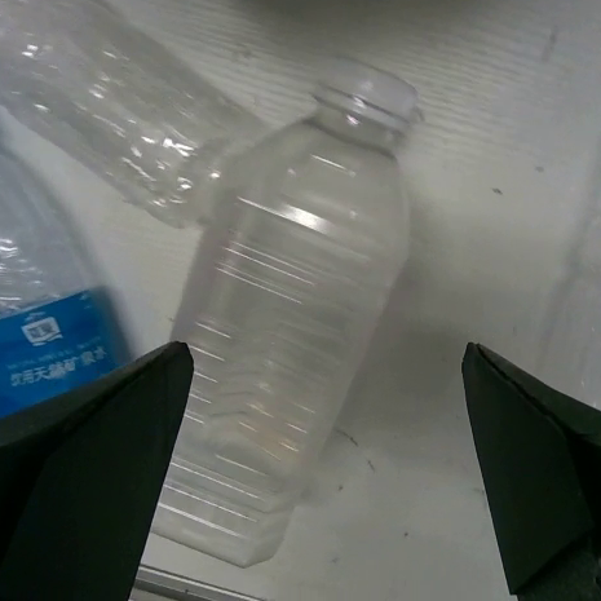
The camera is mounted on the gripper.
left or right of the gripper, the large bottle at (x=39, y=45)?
left
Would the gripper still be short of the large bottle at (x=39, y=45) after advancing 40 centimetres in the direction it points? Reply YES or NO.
NO
